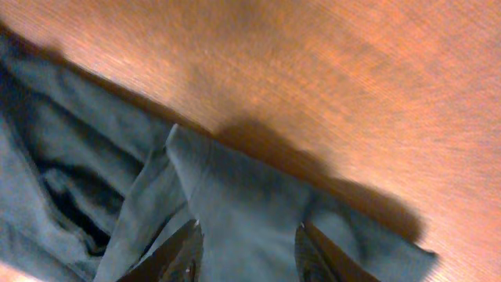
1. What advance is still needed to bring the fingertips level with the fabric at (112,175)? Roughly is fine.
4in along the approach axis.
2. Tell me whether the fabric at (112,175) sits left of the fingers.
yes
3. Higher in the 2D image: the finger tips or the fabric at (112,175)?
The fabric at (112,175) is higher in the 2D image.
